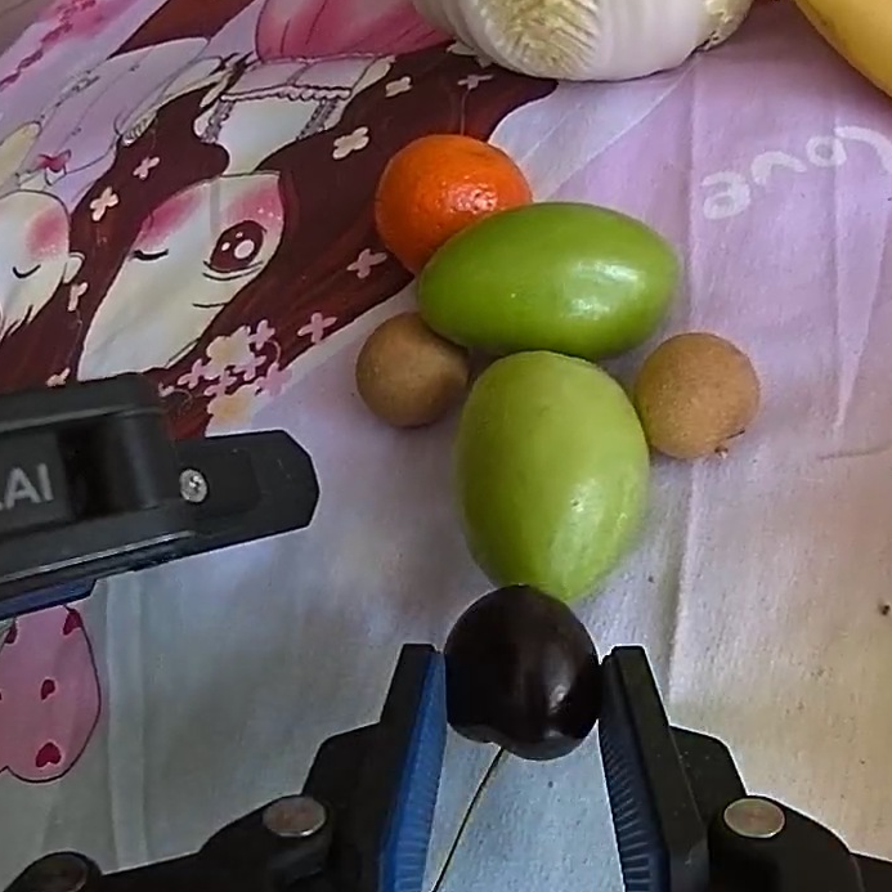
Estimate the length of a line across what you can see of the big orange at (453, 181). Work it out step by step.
True size ≈ 3.6 cm
Endpoints: (378, 228), (501, 152)
Size in pixels = √((501 - 378)² + (228 - 152)²) = 145 px
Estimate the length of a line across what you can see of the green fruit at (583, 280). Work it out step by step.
True size ≈ 5.5 cm
Endpoints: (422, 274), (675, 284)
Size in pixels = √((675 - 422)² + (284 - 274)²) = 253 px
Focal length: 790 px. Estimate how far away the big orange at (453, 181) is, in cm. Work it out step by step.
Depth = focal length · true size / size in pixels = 790 · 3.6 / 145 = 19.6 cm
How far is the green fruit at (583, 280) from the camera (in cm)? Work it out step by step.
Depth = focal length · true size / size in pixels = 790 · 5.5 / 253 = 17.2 cm
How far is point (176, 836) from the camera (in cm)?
15.8
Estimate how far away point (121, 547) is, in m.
0.074
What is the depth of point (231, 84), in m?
0.271
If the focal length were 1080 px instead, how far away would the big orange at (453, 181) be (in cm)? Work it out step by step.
Depth = focal length · true size / size in pixels = 1080 · 3.6 / 145 = 26.8 cm
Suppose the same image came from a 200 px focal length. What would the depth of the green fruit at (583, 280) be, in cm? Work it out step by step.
Depth = focal length · true size / size in pixels = 200 · 5.5 / 253 = 4.3 cm
